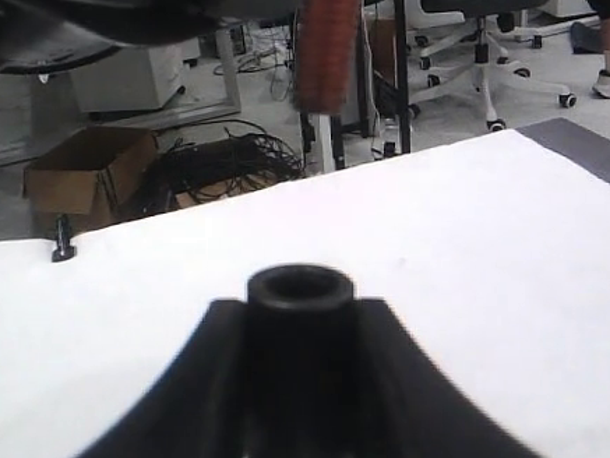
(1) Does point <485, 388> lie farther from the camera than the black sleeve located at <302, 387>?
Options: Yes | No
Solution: Yes
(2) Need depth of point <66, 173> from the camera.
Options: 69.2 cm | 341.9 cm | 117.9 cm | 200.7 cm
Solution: 200.7 cm
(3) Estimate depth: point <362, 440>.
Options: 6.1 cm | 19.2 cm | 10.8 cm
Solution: 10.8 cm
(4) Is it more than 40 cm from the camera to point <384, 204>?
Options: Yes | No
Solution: Yes
